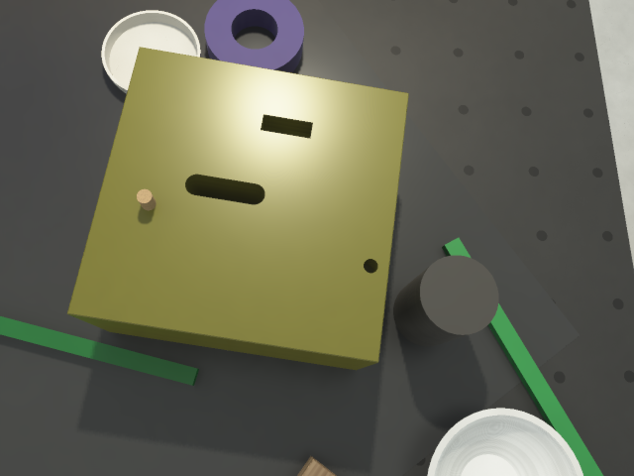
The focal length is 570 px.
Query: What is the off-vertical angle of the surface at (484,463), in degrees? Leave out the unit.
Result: 90
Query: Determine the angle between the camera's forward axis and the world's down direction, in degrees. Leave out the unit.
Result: 16
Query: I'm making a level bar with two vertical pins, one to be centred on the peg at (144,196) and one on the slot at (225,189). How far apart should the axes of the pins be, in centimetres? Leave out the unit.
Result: 4.0
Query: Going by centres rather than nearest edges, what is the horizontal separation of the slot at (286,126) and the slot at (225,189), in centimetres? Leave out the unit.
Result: 4.9
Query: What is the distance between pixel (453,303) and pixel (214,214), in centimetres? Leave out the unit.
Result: 13.3
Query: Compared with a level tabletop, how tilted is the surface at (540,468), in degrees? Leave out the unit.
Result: 44
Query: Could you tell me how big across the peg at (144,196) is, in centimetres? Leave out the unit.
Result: 0.7
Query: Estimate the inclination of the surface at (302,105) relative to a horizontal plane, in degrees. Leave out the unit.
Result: 0
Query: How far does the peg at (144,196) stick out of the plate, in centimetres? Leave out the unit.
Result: 1.1
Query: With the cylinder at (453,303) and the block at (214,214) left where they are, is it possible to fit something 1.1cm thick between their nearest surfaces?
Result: yes
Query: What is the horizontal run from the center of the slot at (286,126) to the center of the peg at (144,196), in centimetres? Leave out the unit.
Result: 8.4
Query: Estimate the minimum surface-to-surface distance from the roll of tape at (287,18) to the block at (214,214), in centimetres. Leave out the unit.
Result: 3.0
